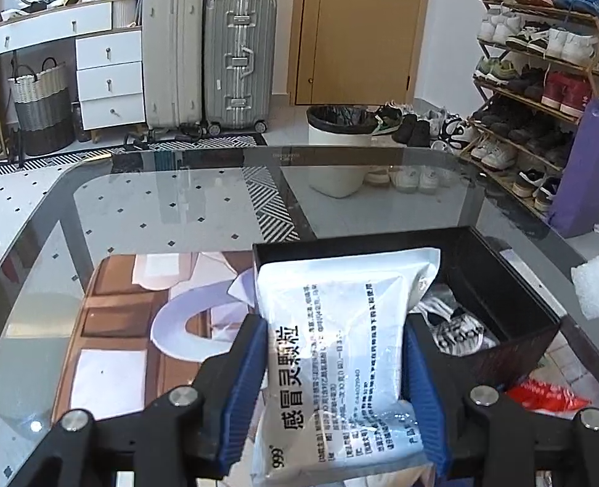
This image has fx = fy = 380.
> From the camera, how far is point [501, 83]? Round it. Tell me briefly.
About 1.5 meters from the camera.
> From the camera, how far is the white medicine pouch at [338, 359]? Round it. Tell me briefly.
About 0.1 meters from the camera.
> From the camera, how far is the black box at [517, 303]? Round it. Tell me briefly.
About 0.2 meters from the camera.
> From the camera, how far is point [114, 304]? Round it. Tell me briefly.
About 0.3 meters from the camera.
